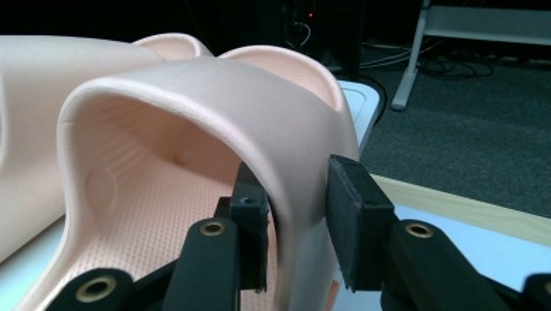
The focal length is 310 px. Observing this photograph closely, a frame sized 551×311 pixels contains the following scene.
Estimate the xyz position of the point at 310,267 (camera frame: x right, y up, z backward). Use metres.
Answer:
(0.012, -0.038, -0.103)

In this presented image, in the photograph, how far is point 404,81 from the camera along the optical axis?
1.734 m

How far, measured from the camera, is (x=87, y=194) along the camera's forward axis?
0.465ft

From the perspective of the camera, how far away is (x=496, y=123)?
1.465 meters

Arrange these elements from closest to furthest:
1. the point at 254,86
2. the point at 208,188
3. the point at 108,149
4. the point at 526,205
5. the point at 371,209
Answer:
the point at 371,209 < the point at 254,86 < the point at 108,149 < the point at 208,188 < the point at 526,205

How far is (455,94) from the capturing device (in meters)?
1.661

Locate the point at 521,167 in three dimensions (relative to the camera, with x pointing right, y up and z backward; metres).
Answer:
(0.997, -0.049, -1.263)

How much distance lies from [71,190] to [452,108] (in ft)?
5.802

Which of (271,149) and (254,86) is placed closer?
(271,149)

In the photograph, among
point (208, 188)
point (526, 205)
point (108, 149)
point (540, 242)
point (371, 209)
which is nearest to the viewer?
point (371, 209)

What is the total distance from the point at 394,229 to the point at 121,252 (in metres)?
0.148

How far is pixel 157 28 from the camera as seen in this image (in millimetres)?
1357

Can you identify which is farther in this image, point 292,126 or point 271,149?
point 292,126

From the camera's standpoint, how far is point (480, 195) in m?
1.191

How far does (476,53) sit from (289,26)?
1.165 meters

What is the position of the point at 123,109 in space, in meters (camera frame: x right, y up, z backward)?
(-0.071, 0.022, -0.142)

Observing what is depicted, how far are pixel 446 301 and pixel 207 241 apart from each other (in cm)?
4.5

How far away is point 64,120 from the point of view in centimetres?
11.4

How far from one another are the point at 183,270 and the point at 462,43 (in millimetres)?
2281

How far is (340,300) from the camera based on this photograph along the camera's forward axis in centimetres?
29.2

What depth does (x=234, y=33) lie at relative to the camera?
1563mm

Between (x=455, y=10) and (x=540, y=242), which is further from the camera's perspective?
(x=455, y=10)

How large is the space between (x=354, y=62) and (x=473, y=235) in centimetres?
132.7
